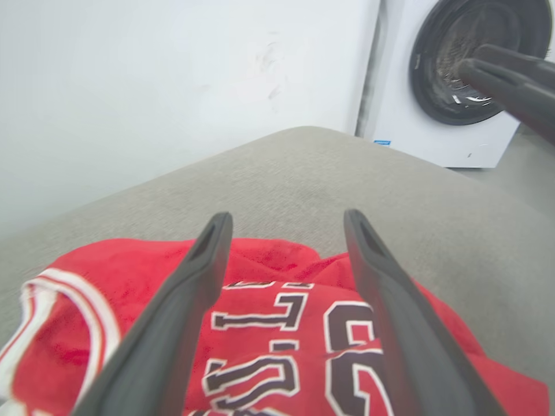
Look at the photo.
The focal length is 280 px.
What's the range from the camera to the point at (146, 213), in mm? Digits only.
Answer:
353
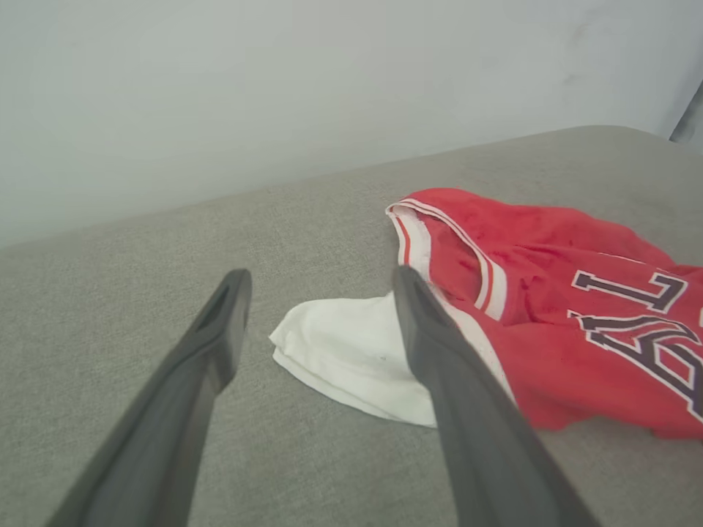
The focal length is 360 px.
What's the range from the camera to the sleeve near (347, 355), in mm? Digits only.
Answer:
226
